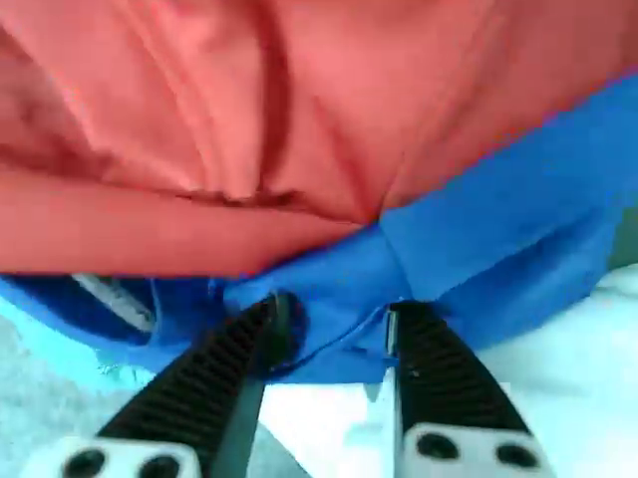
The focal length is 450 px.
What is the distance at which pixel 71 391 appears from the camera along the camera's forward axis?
0.214m

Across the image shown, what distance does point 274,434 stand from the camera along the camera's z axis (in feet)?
0.725

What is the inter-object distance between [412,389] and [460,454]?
0.060 ft

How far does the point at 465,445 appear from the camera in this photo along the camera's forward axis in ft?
0.245

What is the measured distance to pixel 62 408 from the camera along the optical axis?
0.718ft

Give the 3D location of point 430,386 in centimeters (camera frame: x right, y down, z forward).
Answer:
(2.5, 3.1, 9.1)

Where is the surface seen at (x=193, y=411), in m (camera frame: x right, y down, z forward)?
(-0.022, 0.034, 0.087)

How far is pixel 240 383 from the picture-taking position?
0.096 metres

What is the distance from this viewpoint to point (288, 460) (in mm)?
233

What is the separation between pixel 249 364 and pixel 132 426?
0.092 ft

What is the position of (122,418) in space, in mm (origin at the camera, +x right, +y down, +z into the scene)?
(-34, 34, 84)

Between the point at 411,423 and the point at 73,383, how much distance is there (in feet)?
0.609

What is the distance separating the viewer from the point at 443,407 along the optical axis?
0.086m

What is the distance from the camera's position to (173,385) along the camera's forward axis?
0.304ft

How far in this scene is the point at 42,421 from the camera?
223 millimetres
